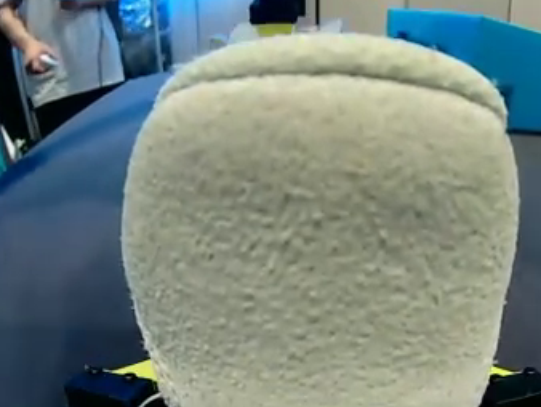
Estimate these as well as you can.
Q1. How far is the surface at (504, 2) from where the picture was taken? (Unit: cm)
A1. 161.3 centimetres.

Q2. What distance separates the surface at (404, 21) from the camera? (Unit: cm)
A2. 51.0 centimetres.

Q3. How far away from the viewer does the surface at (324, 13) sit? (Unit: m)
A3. 1.678 metres.

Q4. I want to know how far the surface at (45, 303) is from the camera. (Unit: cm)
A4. 16.9 centimetres.

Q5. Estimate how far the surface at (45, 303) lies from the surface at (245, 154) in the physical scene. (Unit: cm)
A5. 19.5 centimetres.

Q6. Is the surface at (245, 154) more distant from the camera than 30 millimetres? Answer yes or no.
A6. Yes.

